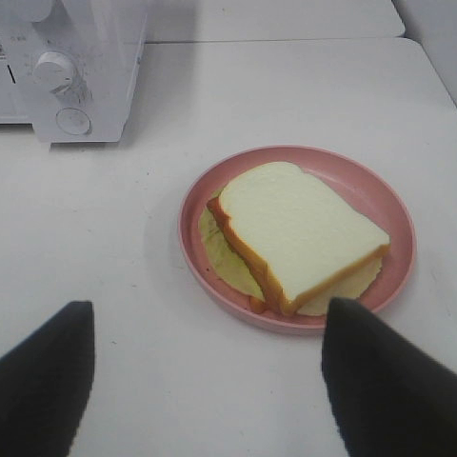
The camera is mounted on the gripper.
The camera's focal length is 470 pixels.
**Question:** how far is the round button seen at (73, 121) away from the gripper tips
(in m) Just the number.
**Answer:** 0.435

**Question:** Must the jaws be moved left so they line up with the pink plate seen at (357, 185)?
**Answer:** no

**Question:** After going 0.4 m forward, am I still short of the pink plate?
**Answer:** no

